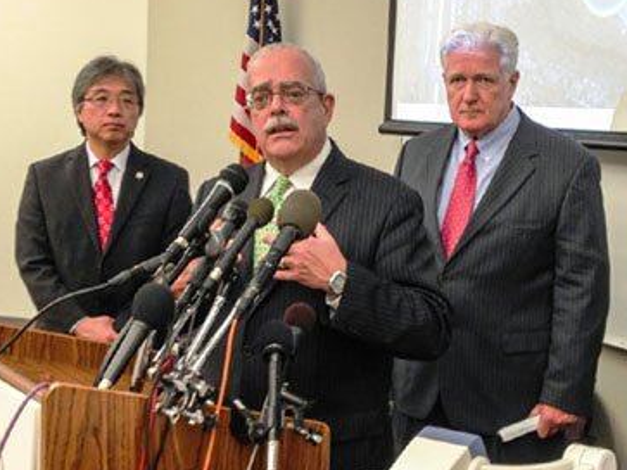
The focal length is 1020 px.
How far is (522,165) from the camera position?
2491 mm

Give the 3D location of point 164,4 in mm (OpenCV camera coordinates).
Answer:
(-903, -1406, 6246)

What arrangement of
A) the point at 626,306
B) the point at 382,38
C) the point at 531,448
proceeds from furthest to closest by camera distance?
the point at 382,38
the point at 626,306
the point at 531,448

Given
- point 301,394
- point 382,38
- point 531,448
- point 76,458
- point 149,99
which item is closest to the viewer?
point 76,458

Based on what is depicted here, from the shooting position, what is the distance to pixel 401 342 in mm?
1772

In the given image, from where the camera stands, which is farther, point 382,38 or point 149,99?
point 149,99

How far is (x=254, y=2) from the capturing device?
15.7 feet

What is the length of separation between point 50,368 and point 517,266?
3.83 ft

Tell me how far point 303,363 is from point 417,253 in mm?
315

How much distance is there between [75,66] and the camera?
6659mm

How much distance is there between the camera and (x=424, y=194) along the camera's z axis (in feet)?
8.70

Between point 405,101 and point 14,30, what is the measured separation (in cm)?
365

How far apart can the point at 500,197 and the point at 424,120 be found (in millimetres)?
1403

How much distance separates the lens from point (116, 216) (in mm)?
2837

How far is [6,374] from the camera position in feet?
4.96

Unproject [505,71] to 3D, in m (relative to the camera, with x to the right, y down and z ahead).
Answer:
(0.48, -0.41, 2.52)

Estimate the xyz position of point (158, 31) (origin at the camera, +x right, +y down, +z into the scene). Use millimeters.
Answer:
(-963, -1261, 6368)

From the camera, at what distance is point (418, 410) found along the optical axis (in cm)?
258

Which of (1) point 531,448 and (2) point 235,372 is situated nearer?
(2) point 235,372

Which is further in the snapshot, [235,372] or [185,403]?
[235,372]

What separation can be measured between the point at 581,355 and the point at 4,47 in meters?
5.25

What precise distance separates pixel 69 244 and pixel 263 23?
7.48 ft

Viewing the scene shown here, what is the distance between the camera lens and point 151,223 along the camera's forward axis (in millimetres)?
2855
